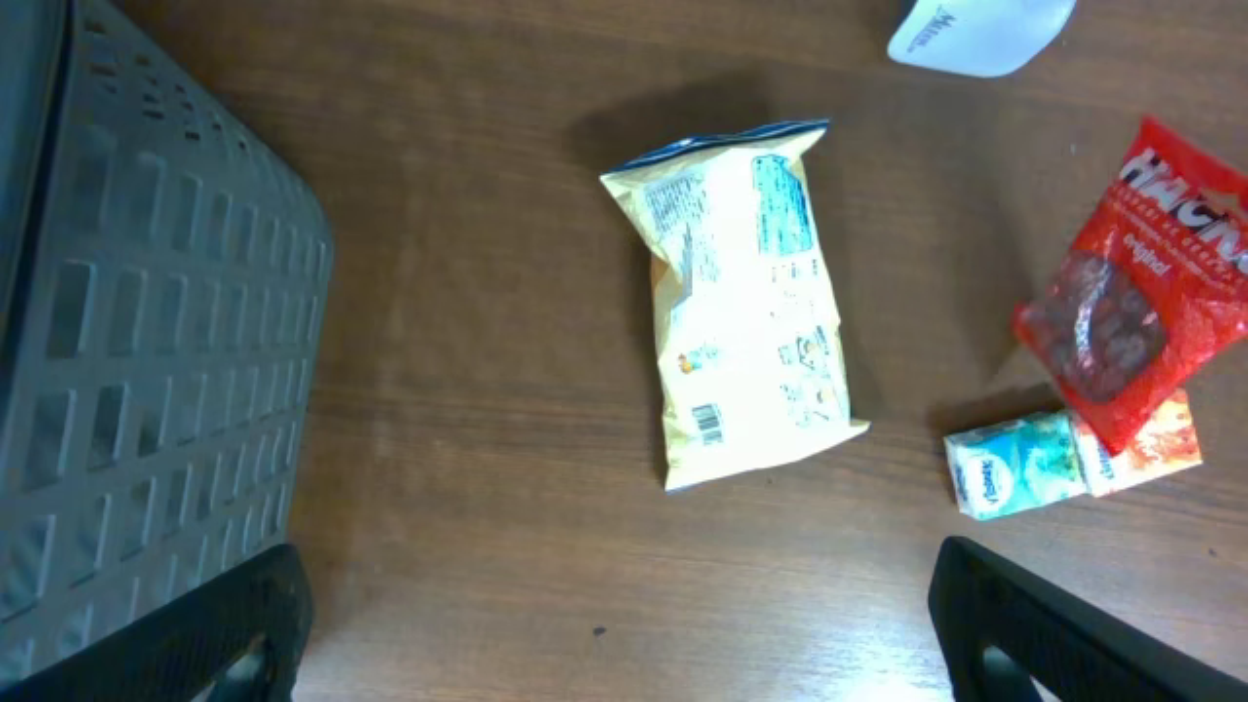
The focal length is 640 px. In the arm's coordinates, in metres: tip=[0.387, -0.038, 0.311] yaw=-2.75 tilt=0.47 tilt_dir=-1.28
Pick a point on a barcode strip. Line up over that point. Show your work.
Barcode strip: pixel (708, 418)
Spot straight below the gripper: (601, 411)
Offset right in the picture ≈ 0.066 m
Offset up in the picture ≈ -0.001 m
Picture right, in the arm's axes = (cos(yaw), sin(yaw)) = (cos(-2.75), sin(-2.75)) = (-0.924, -0.382)
Picture up, in the arm's axes = (-sin(yaw), cos(yaw)) = (0.382, -0.924)
Move = offset right · picture right + offset up · picture up = 0.066 · (-0.924, -0.382) + (-0.001) · (0.382, -0.924) = (-0.061, -0.024) m
Target = tip + move = (0.387, -0.038) + (-0.061, -0.024) = (0.326, -0.062) m
Length of the move = √((-0.061)² + (-0.024)²) = 0.066 m
Lined up before moving (within 0.02 m)? 0.066 ≥ 0.02, so no
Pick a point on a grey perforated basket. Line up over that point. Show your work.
Grey perforated basket: pixel (166, 246)
Spot straight below the gripper: (601, 411)
Offset right in the picture ≈ -0.151 m
Offset up in the picture ≈ 0.070 m
Picture right, in the arm's axes = (cos(yaw), sin(yaw)) = (cos(-2.75), sin(-2.75)) = (-0.924, -0.382)
Picture up, in the arm's axes = (-sin(yaw), cos(yaw)) = (0.382, -0.924)
Move = offset right · picture right + offset up · picture up = -0.151 · (-0.924, -0.382) + 0.070 · (0.382, -0.924) = (0.166, -0.007) m
Target = tip + move = (0.387, -0.038) + (0.166, -0.007) = (0.553, -0.045) m
Length of the move = √(0.166² + (-0.007)²) = 0.166 m
Lined up before moving (within 0.02 m)? 0.166 ≥ 0.02, so no
